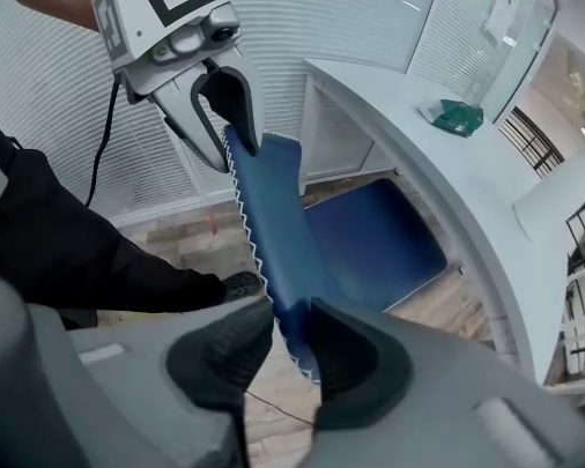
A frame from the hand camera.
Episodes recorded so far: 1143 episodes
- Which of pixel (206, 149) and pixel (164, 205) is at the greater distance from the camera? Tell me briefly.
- Pixel (164, 205) is farther.
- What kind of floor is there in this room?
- Wood-look planks
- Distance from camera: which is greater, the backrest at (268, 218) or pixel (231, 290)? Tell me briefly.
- Pixel (231, 290) is deeper.
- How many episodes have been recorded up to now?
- 1143 episodes
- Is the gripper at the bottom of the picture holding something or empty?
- It is closed on the edge of a blue piece with zigzag stitching.
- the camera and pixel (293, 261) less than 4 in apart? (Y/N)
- N
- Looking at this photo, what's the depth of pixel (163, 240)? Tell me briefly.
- Around 36.1 in.
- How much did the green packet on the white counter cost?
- The photo can't tell me what the green packet cost.
